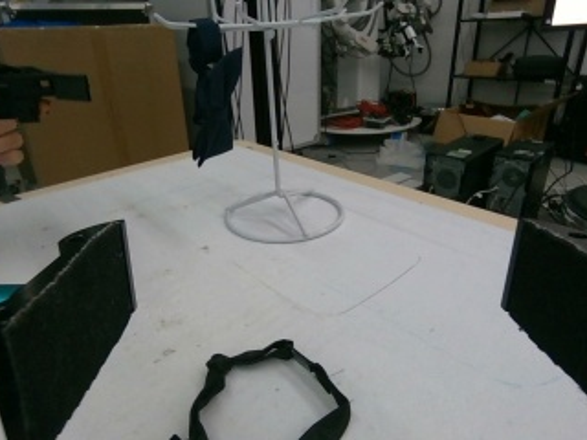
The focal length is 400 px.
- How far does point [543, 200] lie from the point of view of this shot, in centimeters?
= 181.6
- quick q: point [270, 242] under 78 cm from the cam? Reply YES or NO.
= YES
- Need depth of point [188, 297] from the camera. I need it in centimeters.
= 33.2
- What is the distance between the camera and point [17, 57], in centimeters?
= 157.3
